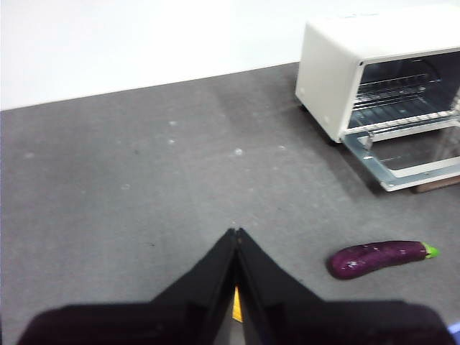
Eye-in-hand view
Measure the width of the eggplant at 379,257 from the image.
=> 3 cm.
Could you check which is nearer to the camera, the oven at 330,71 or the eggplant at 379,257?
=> The eggplant.
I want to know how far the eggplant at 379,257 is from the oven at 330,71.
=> 35 cm.
